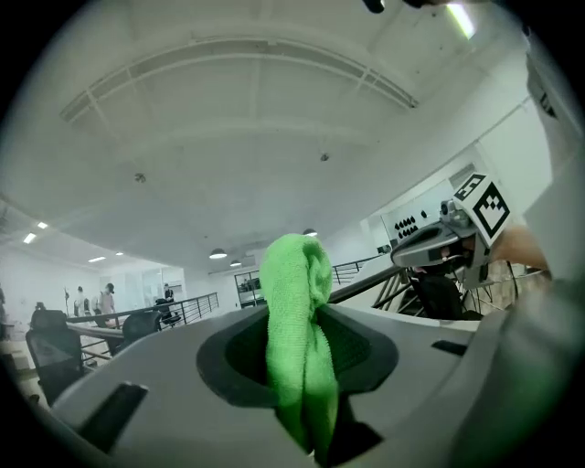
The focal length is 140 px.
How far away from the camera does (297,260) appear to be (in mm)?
96

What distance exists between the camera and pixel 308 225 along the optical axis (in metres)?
5.167

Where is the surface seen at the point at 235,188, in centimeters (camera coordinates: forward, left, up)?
(287.4, 131.2, 102.9)

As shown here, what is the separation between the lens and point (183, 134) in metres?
1.562

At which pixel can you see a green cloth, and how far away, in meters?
(294, 311), 0.084 meters

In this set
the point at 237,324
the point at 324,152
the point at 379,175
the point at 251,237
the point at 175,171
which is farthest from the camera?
the point at 251,237

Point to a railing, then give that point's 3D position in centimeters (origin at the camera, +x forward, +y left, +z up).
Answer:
(187, 307), at (358.4, 350.4, -242.1)

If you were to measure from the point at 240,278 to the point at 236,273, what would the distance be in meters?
0.345

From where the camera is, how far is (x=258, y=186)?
3.010 m

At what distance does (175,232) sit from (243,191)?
7.500 ft

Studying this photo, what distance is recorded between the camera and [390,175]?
11.251 feet

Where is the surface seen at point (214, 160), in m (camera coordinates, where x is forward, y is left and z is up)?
(2.157, 1.464, 1.368)

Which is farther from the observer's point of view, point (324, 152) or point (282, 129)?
point (324, 152)

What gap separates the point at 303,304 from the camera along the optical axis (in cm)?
8.7

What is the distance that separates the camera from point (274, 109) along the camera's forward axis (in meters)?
1.715

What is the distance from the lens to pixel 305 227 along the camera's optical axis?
5.226 m

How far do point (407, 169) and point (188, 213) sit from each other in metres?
6.136

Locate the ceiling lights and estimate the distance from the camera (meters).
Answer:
[218, 254], 3.464 meters

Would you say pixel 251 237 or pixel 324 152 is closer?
pixel 324 152

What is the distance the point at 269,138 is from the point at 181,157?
1.616m
